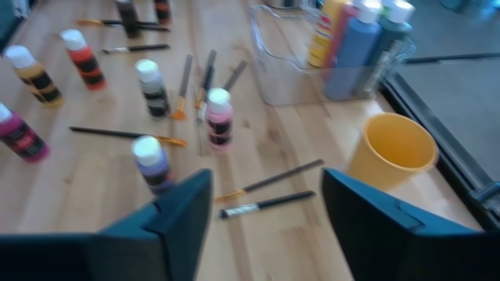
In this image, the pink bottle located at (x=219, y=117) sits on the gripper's left.
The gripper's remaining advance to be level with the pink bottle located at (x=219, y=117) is 0.22 m.
